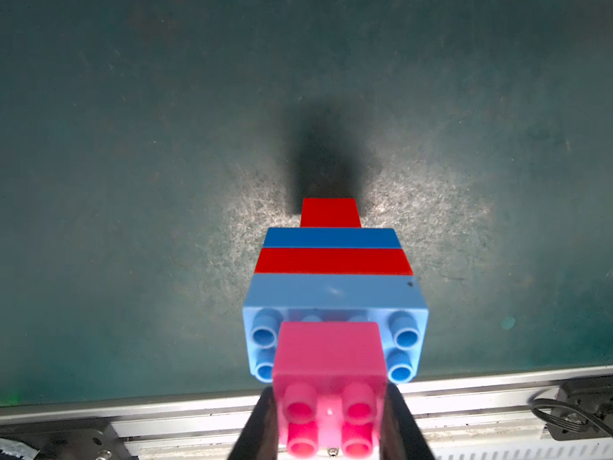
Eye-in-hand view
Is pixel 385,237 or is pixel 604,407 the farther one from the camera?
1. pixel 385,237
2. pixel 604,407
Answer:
2
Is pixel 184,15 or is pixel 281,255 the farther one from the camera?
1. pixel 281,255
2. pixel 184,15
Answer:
2
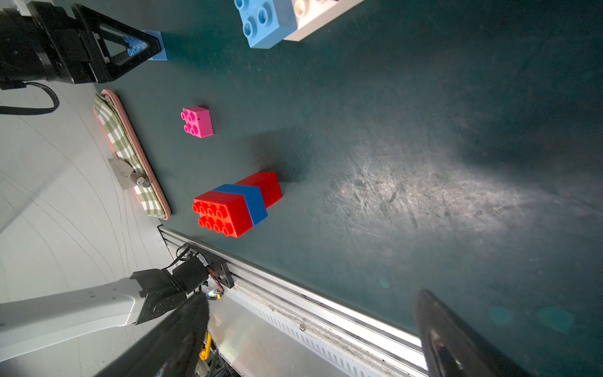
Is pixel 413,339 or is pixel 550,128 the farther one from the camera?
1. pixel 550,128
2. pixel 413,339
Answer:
2
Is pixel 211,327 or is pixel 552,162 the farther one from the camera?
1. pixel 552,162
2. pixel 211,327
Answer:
2
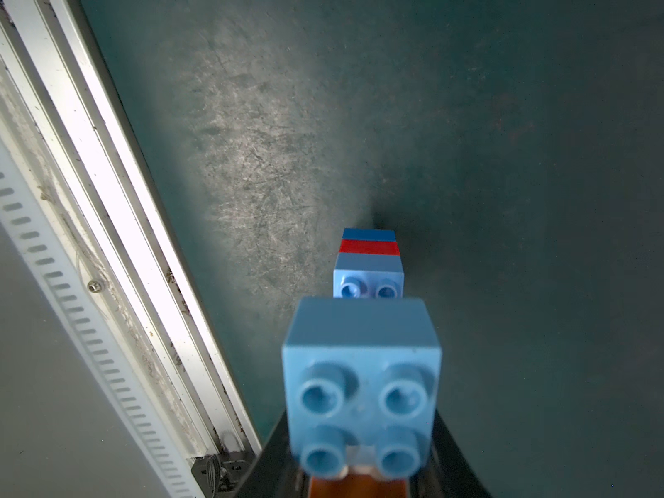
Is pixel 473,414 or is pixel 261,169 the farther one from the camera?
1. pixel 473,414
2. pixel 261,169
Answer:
1
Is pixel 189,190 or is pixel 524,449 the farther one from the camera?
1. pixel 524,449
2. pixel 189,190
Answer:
1
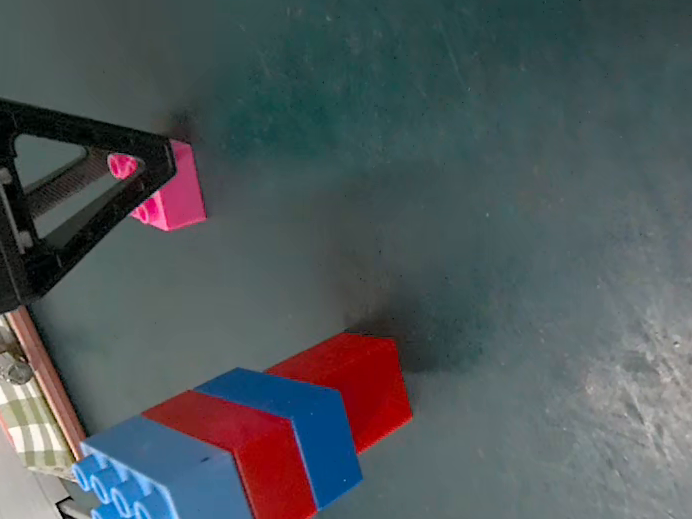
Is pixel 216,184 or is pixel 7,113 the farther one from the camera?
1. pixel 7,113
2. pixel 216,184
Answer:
2
